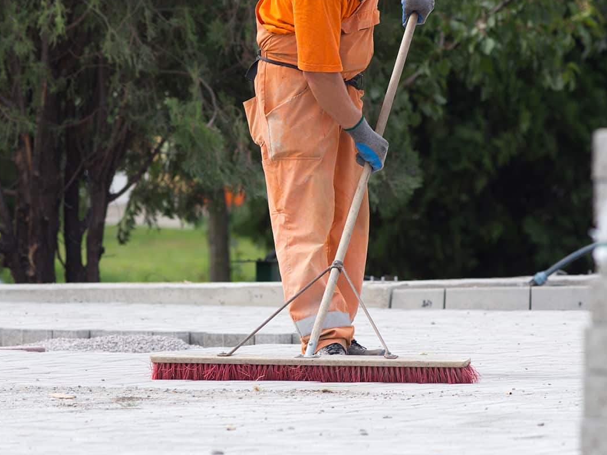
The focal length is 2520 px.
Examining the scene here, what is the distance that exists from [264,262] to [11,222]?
8.23 feet

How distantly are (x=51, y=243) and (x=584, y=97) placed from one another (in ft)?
31.0

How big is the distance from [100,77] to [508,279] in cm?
528

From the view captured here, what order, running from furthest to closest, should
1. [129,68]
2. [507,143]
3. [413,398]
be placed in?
[507,143], [129,68], [413,398]

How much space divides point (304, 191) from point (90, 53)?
38.2 feet

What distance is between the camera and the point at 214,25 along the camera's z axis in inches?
855

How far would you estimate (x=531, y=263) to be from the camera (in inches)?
1254

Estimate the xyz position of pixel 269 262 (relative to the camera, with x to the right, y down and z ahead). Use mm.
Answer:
(-325, 330, 24125)

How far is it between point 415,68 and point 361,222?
1356cm

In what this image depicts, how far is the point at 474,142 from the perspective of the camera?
30.5 m

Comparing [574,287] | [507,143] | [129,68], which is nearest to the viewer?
[574,287]

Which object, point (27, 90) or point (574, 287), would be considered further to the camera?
point (27, 90)

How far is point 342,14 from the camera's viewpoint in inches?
433

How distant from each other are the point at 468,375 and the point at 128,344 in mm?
4100

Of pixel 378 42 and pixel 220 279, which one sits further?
pixel 220 279

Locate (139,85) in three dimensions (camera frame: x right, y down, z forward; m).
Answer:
(-1.47, -1.27, 22.62)

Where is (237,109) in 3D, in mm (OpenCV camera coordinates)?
(-579, -1042, 22263)

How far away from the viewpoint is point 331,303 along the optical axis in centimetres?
1102

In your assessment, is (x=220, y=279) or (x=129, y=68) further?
(x=220, y=279)

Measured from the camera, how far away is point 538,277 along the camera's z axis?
730 inches

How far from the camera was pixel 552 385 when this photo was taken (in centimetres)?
971

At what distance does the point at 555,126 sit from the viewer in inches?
1238

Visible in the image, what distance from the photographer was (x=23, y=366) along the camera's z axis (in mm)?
11640
